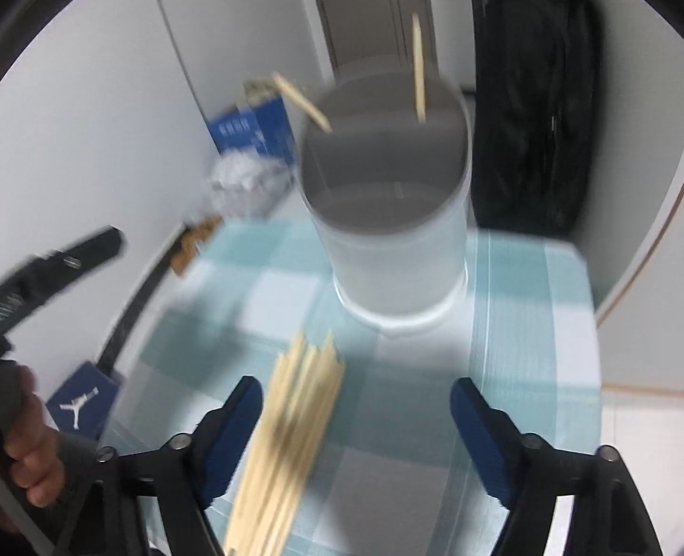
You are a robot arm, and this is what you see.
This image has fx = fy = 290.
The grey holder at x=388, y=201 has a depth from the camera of 153 millimeters.
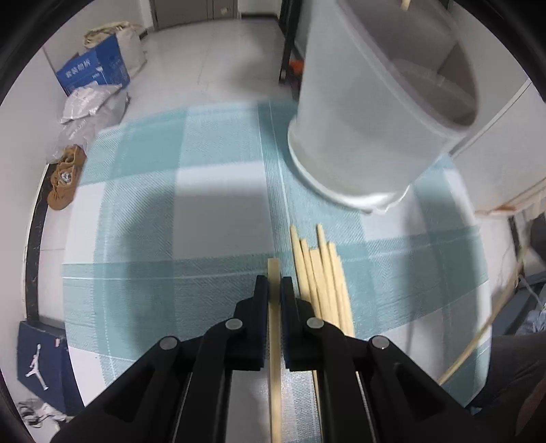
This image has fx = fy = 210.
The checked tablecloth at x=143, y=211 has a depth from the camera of 141 millimeters.
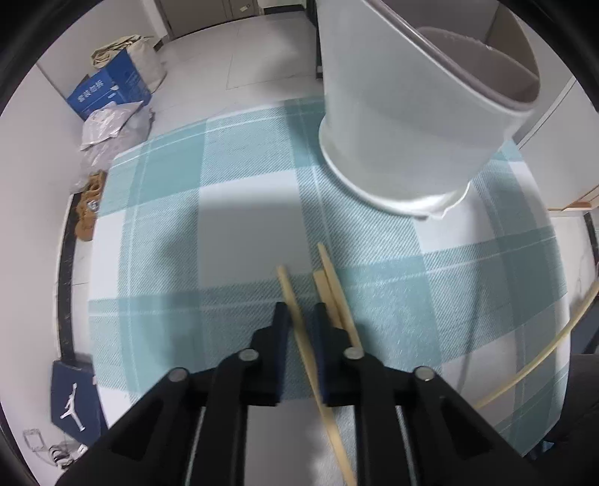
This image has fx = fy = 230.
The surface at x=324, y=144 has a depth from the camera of 138 millimeters.
